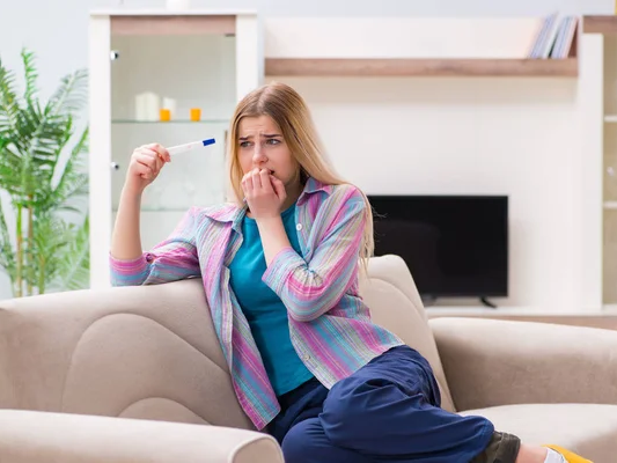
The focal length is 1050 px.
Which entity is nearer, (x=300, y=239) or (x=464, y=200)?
(x=300, y=239)

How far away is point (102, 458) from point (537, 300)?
417 cm

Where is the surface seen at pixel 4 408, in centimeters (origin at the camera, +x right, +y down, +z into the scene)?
(-49, 28, 168)

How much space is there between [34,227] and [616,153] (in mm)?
2894

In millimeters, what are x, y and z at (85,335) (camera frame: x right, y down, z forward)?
(-396, 184, 1855)

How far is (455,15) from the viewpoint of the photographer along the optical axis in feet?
17.4

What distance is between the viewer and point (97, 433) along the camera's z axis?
1446 mm

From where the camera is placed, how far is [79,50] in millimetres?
5412

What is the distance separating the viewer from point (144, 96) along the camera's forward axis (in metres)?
4.92

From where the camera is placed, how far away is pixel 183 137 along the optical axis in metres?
4.88

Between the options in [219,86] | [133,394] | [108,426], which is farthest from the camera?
[219,86]

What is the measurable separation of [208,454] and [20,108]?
13.5 ft

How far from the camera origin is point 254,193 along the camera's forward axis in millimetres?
2107

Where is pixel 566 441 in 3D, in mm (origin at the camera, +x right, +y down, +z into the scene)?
(511, 416, 2075)

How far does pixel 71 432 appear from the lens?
1.46 meters

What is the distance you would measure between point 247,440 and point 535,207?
13.5 ft

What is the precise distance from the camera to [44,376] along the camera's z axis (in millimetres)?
1748

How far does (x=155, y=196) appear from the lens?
191 inches

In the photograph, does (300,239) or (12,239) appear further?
(12,239)

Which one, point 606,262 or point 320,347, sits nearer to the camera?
point 320,347

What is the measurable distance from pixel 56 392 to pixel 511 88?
3.91 metres

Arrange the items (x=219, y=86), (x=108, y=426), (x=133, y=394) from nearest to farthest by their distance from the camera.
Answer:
(x=108, y=426) → (x=133, y=394) → (x=219, y=86)

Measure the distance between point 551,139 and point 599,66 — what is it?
0.45 metres
